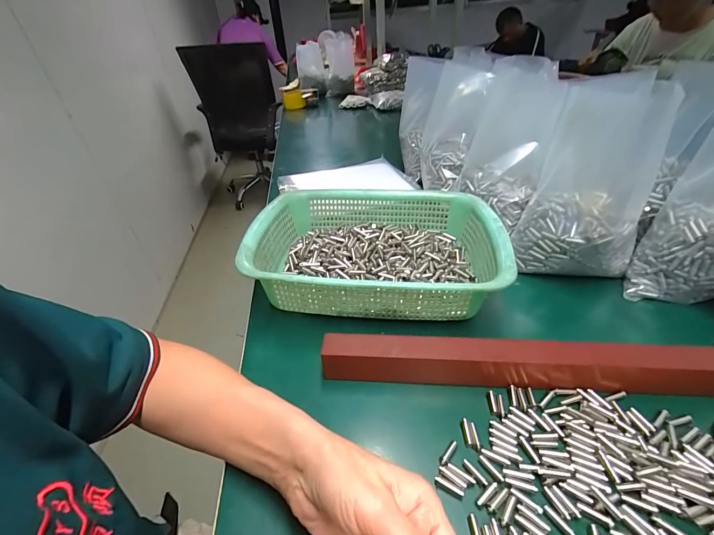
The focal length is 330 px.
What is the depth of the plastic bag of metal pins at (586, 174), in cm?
38.9
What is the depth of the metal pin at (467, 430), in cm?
27.1
